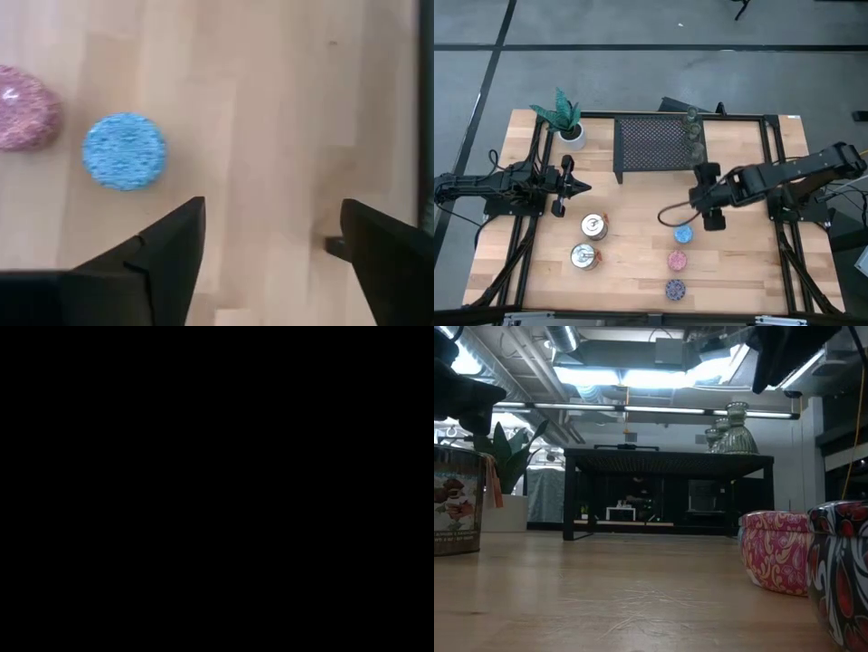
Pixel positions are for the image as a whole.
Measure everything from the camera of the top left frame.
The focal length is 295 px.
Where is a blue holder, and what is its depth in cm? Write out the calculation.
Location: (125, 150)
Edges: (82, 151), (166, 151)
Span in pixels = 166 − 82 = 84 px
True span ≈ 6.1 cm
Distance = focal length × true span ÷ span in pixels = 295 × 6.1 ÷ 84 = 21.4 cm
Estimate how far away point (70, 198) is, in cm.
24.9
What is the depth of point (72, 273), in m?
0.037
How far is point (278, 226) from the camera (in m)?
0.296
